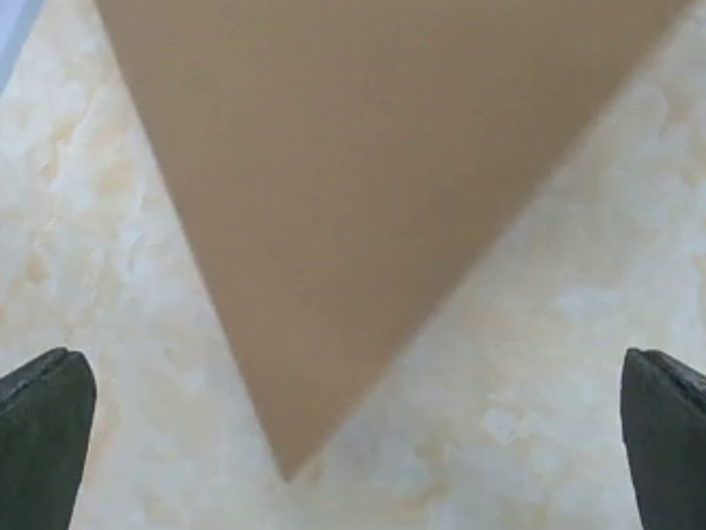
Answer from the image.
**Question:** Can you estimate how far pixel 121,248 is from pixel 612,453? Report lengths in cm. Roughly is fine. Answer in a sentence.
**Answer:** Measured point to point, pixel 612,453 and pixel 121,248 are 29 centimetres apart.

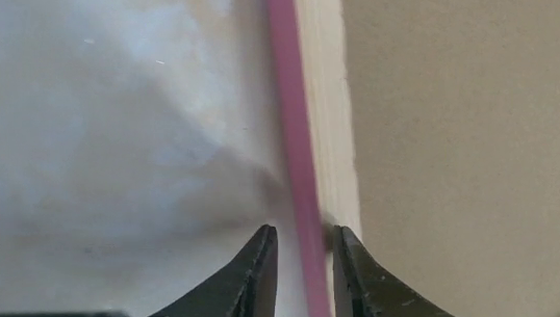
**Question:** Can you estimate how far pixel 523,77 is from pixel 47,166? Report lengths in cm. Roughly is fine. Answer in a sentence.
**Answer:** Measured point to point, pixel 47,166 and pixel 523,77 are 19 centimetres apart.

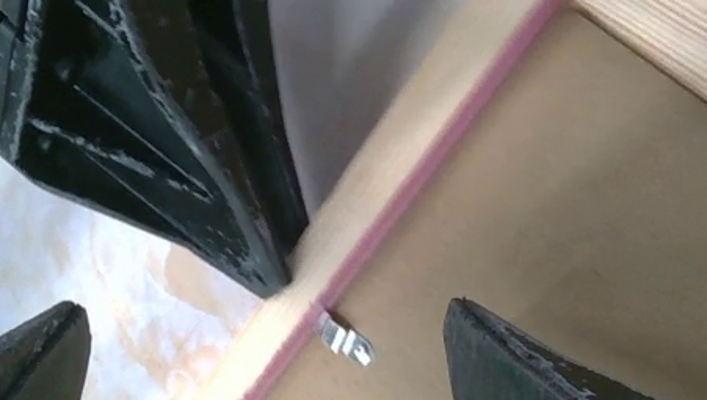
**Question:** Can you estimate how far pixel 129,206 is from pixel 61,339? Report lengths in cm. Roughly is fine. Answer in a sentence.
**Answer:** Measured point to point, pixel 61,339 and pixel 129,206 are 6 centimetres apart.

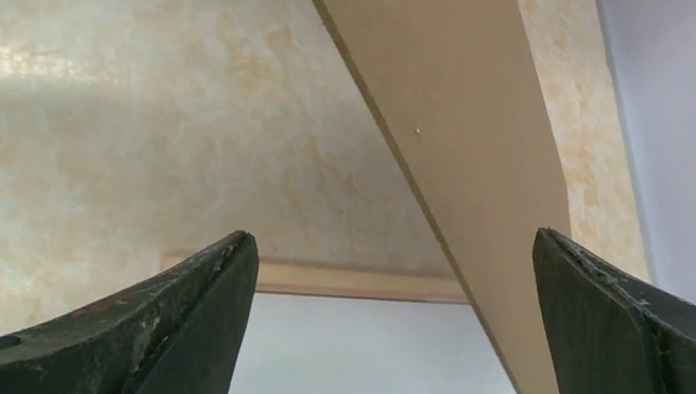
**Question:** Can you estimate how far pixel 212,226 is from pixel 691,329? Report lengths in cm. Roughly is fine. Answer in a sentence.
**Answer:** Measured point to point, pixel 691,329 and pixel 212,226 are 40 centimetres apart.

